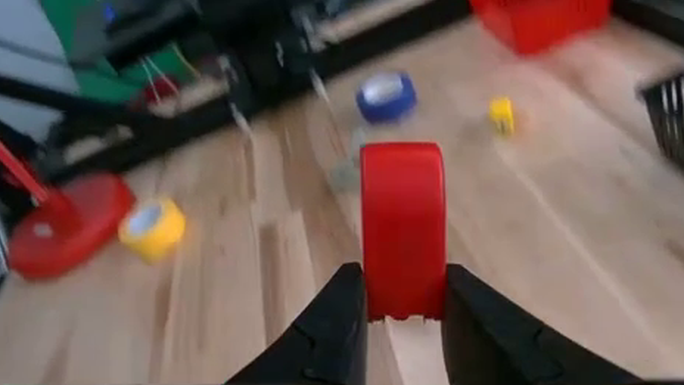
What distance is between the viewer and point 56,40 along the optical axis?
335.4 cm

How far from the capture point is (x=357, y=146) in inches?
19.09

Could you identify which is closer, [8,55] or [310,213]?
[310,213]

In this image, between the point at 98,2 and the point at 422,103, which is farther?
the point at 98,2

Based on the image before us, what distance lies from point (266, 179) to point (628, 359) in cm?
36.4

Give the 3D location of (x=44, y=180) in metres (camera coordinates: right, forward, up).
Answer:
(-0.409, 0.669, 0.016)

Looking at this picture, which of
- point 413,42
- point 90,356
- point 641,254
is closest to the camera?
point 641,254

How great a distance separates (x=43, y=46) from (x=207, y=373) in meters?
3.720

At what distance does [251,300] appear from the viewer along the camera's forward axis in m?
0.384

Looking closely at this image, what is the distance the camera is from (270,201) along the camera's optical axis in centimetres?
47.3

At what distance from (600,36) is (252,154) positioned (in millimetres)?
389

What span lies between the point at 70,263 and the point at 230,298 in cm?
23.4

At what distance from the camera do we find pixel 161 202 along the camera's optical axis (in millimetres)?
497

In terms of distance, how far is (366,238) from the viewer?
0.099 m

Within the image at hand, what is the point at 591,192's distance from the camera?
33.3cm

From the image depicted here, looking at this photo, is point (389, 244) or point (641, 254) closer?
point (389, 244)

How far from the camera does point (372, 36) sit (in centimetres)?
63.3

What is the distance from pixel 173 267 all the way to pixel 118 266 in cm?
7.8

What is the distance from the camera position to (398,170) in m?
0.098

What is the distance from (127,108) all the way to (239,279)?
0.322 metres

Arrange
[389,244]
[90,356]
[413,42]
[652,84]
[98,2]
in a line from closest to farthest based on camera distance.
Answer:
1. [389,244]
2. [652,84]
3. [90,356]
4. [413,42]
5. [98,2]

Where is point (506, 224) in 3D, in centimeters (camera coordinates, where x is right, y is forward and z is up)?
(12.0, 34.0, -2.4)

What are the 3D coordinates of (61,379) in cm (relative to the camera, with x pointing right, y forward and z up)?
(-23.3, 39.9, -15.6)
